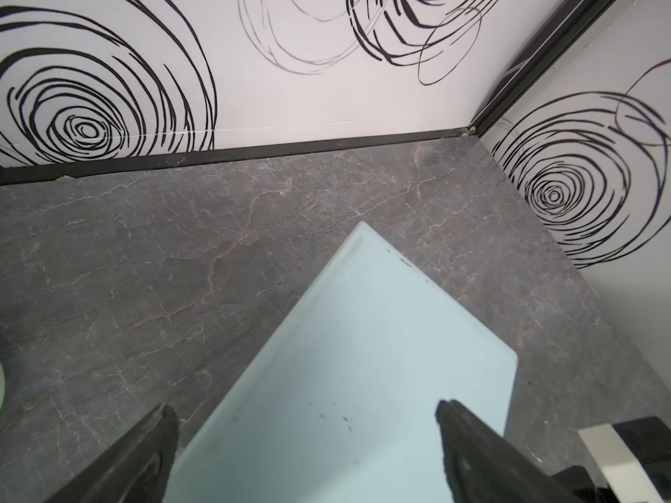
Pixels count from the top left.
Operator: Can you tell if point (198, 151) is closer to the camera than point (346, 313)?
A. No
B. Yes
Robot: A
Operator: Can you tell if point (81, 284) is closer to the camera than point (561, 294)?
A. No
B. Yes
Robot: B
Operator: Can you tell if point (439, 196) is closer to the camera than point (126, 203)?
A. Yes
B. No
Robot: B
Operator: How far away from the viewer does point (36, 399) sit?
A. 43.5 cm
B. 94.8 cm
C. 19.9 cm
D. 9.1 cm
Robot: C
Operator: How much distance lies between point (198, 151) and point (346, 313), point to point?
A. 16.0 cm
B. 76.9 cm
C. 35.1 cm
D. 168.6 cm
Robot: C
